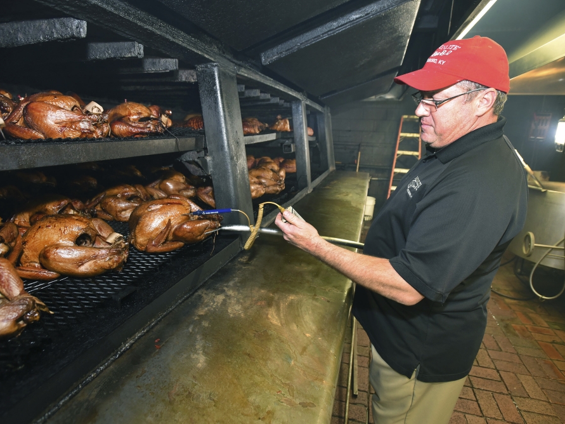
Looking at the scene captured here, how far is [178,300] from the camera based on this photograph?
1.77 metres

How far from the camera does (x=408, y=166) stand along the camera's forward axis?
9.96 meters

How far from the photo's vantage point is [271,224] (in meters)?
3.13

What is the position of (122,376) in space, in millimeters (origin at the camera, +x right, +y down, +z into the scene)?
(-720, 739, 1253)

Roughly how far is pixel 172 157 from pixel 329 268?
254 centimetres

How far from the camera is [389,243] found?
1854 mm

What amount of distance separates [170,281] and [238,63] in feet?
6.06

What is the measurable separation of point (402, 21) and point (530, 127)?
7.32m

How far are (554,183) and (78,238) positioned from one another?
723cm

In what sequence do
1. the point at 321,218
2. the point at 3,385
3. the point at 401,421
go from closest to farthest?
the point at 3,385 → the point at 401,421 → the point at 321,218

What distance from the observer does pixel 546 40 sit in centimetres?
329

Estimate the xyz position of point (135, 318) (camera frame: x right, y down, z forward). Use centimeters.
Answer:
(-76, 55, 145)

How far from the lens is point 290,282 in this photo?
2.03 m

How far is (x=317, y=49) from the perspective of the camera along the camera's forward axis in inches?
114

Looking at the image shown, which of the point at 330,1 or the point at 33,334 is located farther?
the point at 330,1

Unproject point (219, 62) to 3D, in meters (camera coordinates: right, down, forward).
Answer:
(-0.47, -1.13, 2.11)

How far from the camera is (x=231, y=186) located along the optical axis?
237 centimetres

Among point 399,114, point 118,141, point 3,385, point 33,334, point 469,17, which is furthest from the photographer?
point 399,114

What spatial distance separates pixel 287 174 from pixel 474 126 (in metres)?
3.98

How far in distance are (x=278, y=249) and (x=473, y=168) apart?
1656mm

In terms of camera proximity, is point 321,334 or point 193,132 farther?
point 193,132

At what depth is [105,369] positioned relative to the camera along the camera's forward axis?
1.29 meters

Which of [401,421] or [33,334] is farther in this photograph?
[401,421]
